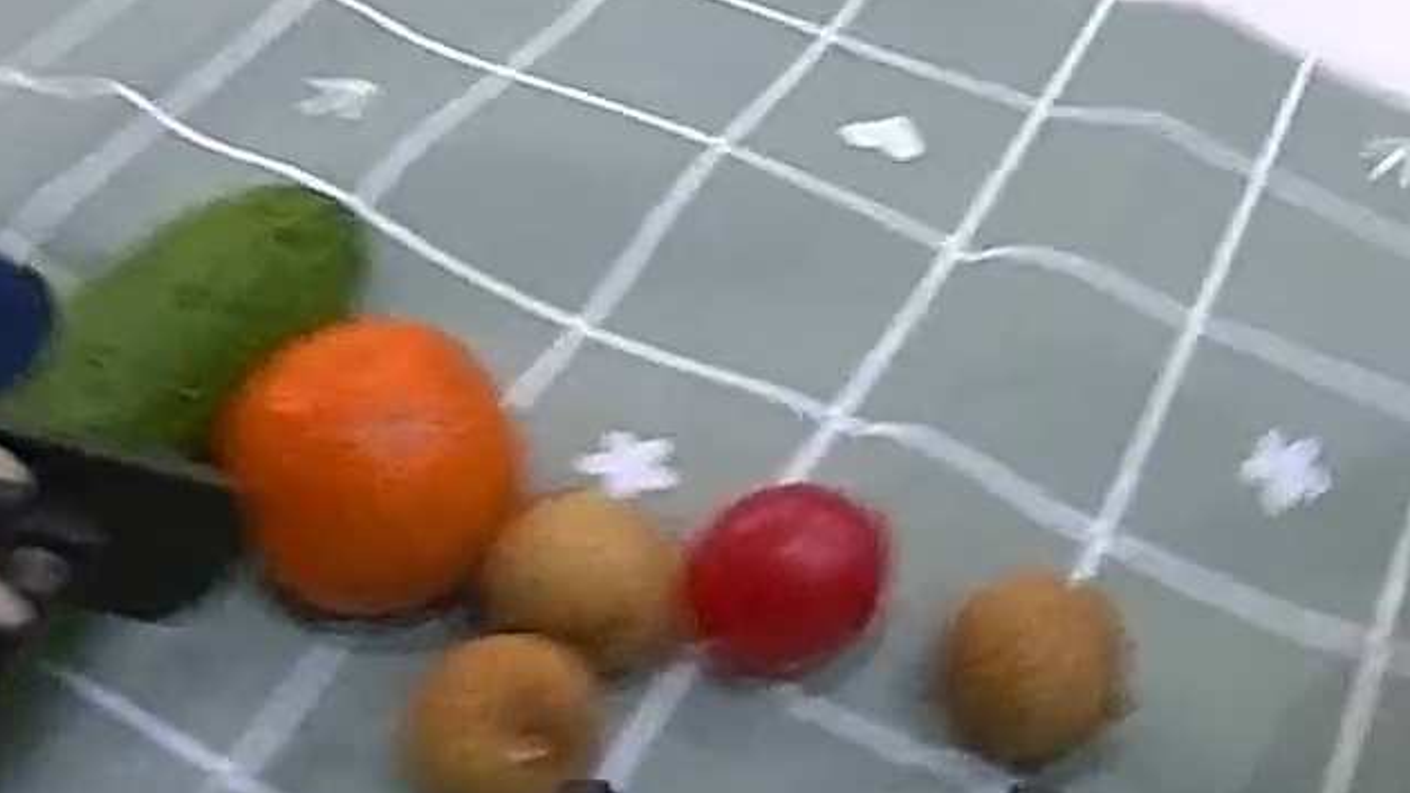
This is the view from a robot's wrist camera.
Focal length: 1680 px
Question: How wide is the tomato at (794, 558), for grasping purposes in centimetres? Tell me briefly.
Answer: About 2.8 centimetres across.

Question: What would you say the width of the yellow fruit at (583, 570) is in centimetres? Tell me briefly.
Answer: About 2.7 centimetres, judging by the image.

Question: Camera distance of the small orange at (370, 437) in centimetres? Tell me briefly.
Answer: Roughly 22.4 centimetres.

